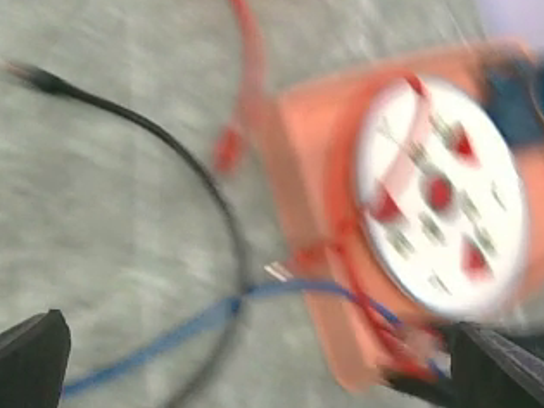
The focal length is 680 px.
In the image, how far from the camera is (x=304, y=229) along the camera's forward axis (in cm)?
49.5

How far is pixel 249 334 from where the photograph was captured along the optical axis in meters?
0.48

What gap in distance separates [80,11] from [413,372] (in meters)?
0.35

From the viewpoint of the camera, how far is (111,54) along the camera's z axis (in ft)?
1.52

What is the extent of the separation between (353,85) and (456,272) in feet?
0.59

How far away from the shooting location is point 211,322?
461 millimetres

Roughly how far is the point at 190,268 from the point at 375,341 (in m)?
0.15

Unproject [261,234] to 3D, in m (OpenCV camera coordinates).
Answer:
(-0.008, 0.023, 0.500)

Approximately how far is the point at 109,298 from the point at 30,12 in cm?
18.7

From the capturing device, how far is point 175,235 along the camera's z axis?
1.510 ft

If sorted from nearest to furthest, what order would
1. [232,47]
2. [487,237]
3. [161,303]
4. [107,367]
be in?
1. [107,367]
2. [161,303]
3. [232,47]
4. [487,237]

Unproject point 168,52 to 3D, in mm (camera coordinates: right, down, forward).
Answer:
(-73, -107, 489)

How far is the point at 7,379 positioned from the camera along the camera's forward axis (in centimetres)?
11.7

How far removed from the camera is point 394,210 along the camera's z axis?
544mm

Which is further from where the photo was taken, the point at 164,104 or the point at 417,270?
the point at 417,270

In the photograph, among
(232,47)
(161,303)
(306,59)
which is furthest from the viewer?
(306,59)

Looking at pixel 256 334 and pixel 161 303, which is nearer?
pixel 161 303

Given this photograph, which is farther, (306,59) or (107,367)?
(306,59)

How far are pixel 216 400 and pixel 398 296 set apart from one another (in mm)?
176

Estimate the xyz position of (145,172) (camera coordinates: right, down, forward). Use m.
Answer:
(-0.085, -0.021, 0.459)

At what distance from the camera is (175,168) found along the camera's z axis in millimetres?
472

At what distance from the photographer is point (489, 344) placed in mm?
122

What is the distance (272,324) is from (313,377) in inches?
2.12
